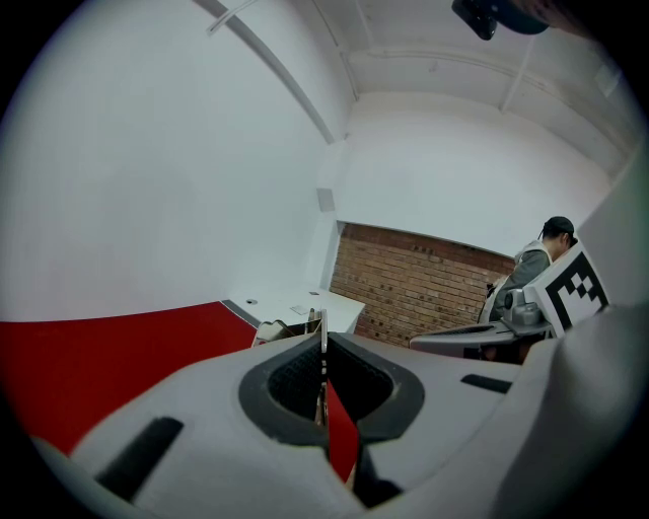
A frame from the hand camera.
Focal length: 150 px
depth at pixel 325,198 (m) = 1.3
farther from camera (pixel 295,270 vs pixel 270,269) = pixel 295,270
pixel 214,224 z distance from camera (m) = 0.6
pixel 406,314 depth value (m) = 1.3
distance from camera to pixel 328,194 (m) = 1.3
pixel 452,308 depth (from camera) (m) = 1.1
